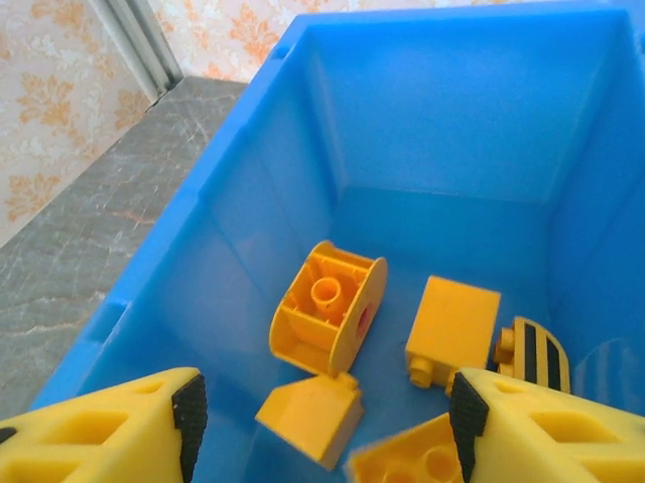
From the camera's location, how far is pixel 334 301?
0.572ft

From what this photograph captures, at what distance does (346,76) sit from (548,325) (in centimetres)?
16.1

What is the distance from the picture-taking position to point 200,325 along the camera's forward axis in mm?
138

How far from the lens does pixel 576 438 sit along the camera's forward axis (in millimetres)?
70

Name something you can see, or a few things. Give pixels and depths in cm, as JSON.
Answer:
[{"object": "blurred orange brick", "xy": [413, 463], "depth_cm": 14.1}]

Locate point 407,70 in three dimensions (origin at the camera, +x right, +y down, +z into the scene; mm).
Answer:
(40, -82, 193)

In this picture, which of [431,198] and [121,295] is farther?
[431,198]

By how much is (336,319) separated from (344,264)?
0.084ft

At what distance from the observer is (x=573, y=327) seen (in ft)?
0.516

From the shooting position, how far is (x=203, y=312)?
139 mm

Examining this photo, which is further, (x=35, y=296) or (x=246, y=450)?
(x=35, y=296)

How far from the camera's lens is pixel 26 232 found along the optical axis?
0.312m

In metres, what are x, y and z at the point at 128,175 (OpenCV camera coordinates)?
(-0.168, -0.053, 0.333)

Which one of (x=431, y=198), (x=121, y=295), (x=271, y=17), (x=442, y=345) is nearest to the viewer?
(x=121, y=295)

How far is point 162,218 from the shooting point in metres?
0.129

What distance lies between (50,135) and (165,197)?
0.183 metres

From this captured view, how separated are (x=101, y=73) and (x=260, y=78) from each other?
0.336m

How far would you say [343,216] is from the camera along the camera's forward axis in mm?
257
